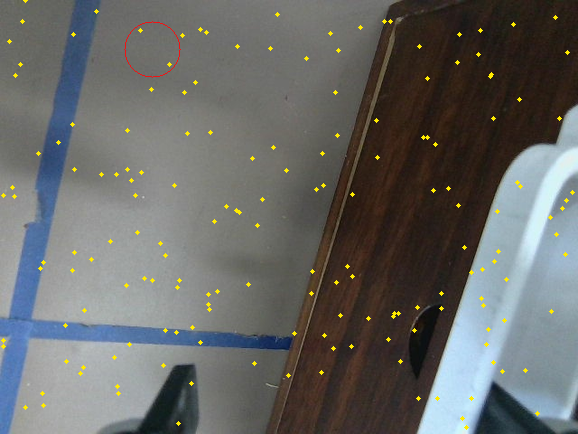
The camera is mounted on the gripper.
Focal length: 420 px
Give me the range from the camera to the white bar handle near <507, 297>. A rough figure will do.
The camera is 0.10 metres from the white bar handle near <507, 297>.

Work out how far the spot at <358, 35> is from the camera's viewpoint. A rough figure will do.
Close to 0.26 metres.

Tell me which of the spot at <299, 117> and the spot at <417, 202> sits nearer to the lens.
That's the spot at <417, 202>.

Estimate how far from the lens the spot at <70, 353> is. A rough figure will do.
About 0.22 metres from the camera.

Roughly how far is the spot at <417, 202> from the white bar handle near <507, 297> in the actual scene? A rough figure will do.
roughly 0.11 metres

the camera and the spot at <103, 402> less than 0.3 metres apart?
yes

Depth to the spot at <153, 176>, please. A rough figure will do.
That's 0.22 metres.

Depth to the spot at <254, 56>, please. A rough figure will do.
0.23 metres or so.

